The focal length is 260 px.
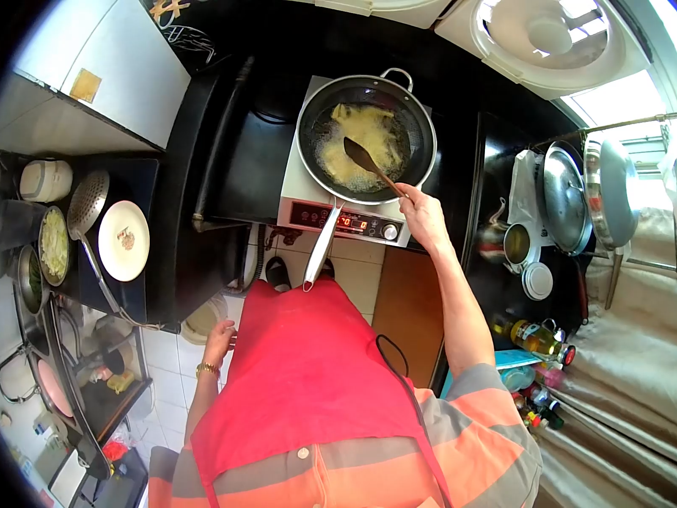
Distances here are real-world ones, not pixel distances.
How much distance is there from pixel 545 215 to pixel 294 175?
70.9cm

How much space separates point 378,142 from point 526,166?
0.438 meters

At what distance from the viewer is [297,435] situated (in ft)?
0.617

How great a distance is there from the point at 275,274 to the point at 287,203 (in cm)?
80.8

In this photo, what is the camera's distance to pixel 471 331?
390 mm

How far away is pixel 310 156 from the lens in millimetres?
599

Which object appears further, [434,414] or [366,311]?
[366,311]

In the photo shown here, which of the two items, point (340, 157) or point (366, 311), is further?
point (366, 311)

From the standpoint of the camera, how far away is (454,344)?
40.5cm

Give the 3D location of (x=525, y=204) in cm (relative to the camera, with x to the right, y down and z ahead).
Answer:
(56.8, -16.1, 63.7)

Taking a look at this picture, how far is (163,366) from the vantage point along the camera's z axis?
4.476ft

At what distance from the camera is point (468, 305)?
400 mm

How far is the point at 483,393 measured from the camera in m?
0.262

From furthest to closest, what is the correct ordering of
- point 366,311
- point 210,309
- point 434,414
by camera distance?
point 366,311, point 210,309, point 434,414

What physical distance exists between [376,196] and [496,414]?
54.0cm

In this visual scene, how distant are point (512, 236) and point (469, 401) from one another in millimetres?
559

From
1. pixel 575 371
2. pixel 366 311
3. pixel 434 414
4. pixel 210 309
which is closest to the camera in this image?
pixel 434 414

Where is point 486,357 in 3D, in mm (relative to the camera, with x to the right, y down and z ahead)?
(252, 180, 372)

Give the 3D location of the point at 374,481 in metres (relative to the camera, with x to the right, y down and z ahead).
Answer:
(0.024, 0.181, 0.147)

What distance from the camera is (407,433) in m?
0.196

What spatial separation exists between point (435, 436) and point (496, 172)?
786 mm

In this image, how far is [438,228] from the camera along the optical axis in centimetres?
43.3

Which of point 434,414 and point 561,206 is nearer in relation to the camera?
point 434,414
